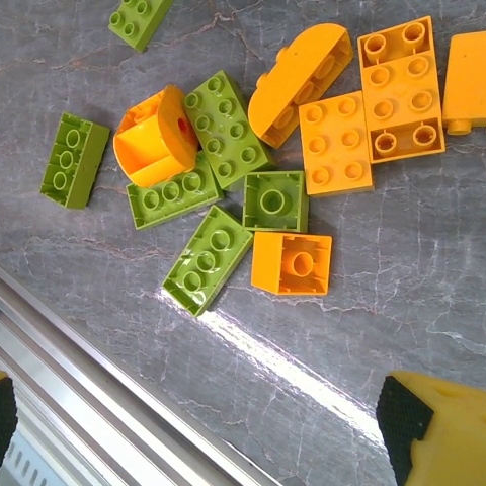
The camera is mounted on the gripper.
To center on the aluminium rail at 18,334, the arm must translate left.
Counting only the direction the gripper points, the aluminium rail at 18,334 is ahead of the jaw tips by 204 millimeters.
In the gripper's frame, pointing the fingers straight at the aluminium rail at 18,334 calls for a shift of 154 millimeters left and 152 millimeters down.
